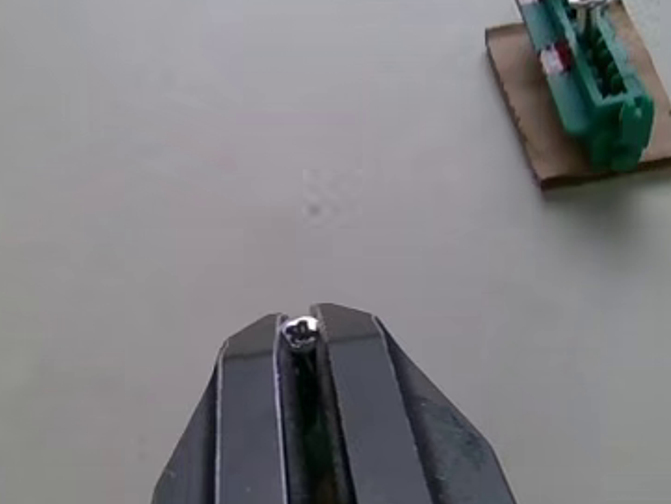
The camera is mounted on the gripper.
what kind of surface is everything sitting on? a plain, pale grey surface
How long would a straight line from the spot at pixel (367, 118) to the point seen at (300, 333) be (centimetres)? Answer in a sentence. A straight line from the spot at pixel (367, 118) to the point seen at (300, 333) would be 6 cm long.
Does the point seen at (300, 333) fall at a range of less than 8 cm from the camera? no
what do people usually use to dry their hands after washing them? a towel
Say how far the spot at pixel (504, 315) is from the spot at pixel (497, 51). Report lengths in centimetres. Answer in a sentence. The spot at pixel (504, 315) and the spot at pixel (497, 51) are 6 cm apart.
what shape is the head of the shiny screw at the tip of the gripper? round
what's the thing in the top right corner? a green plastic part on a brown piece
